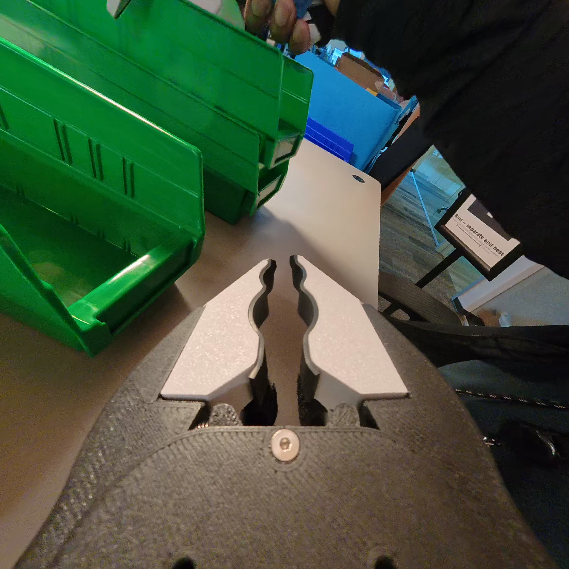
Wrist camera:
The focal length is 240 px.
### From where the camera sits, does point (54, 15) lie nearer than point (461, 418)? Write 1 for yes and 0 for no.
0

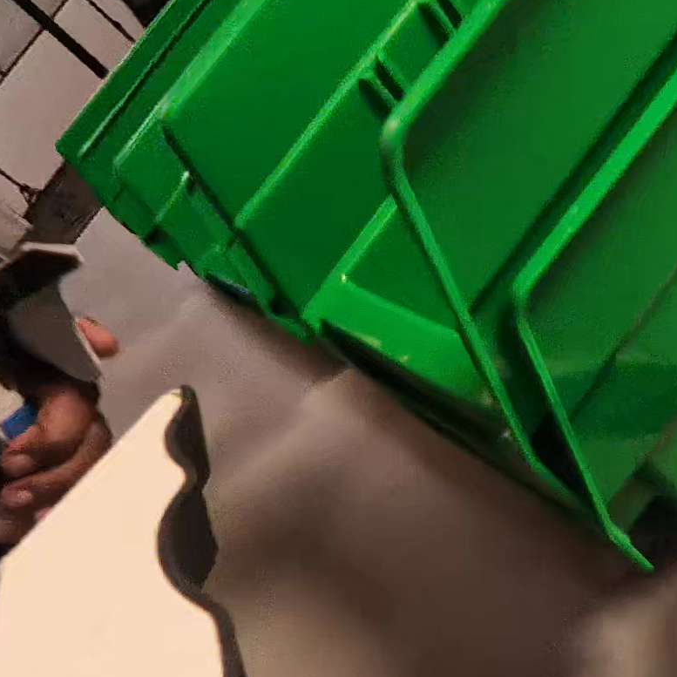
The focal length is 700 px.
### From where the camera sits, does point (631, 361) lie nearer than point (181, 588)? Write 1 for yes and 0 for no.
0

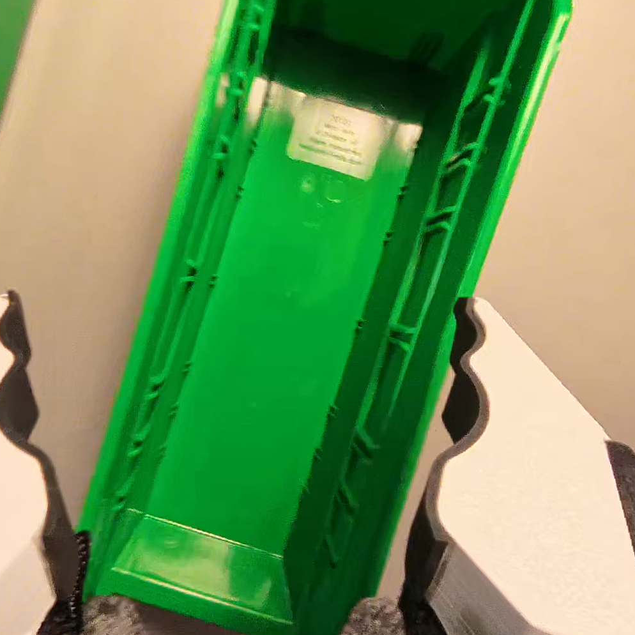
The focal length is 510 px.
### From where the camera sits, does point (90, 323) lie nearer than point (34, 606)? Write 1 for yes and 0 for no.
0

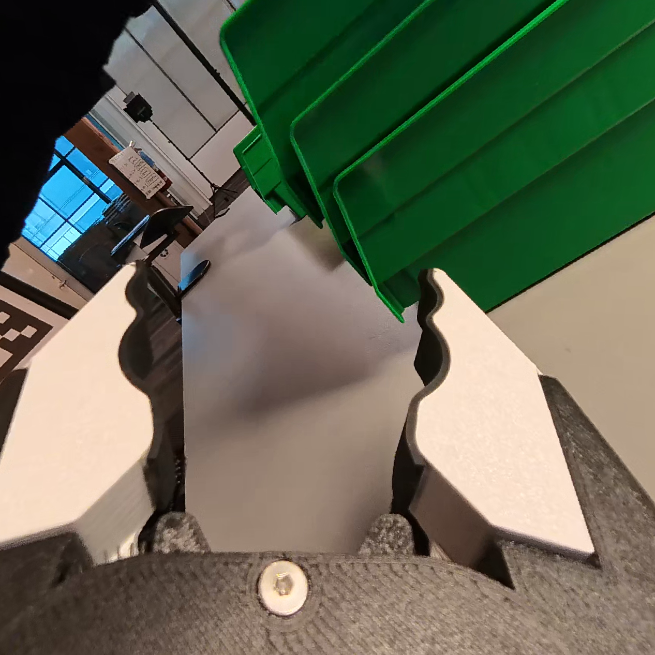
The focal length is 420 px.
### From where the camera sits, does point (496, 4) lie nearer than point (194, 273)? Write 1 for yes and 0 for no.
1

